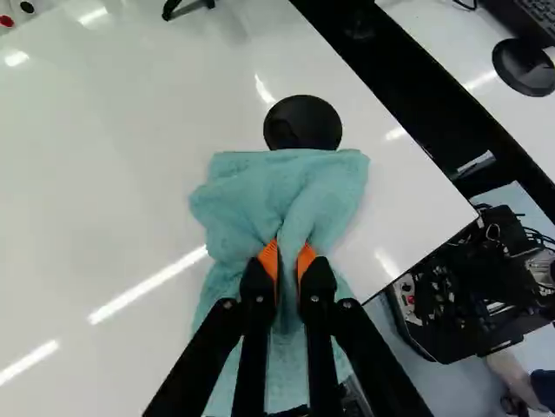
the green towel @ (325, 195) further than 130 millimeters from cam yes
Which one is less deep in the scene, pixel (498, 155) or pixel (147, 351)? pixel (147, 351)
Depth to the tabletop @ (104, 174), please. approx. 231 millimeters
